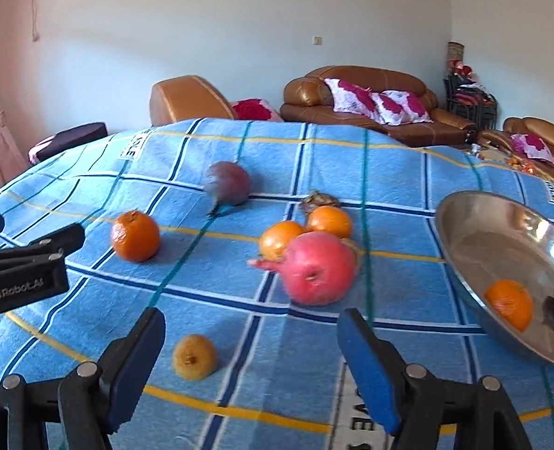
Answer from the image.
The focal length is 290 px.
<question>Could you check if the surface at (x=241, y=246) is closer to the camera than 50 centimetres?</question>
<answer>yes</answer>
<question>From the camera, how far is the surface at (x=141, y=360)? I need it in centimetres.</question>
<answer>7.8</answer>
<question>please estimate depth for the surface at (x=38, y=181)
I need it in centimetres.</question>
<answer>35.4</answer>
<question>How far away does the surface at (x=423, y=43) sit from the point where this was shot? I need it in centimetres.</question>
<answer>288.4</answer>
<question>what is distance of the surface at (x=459, y=104) to the camera
I need it in centimetres.</question>
<answer>295.3</answer>
<question>How long would a straight line from the surface at (x=27, y=344) to the surface at (x=38, y=181) be? I need it in centimetres.</question>
<answer>34.2</answer>
<question>Work out how far the surface at (x=216, y=49) is from the surface at (x=241, y=246). I need it in centimetres.</question>
<answer>241.7</answer>
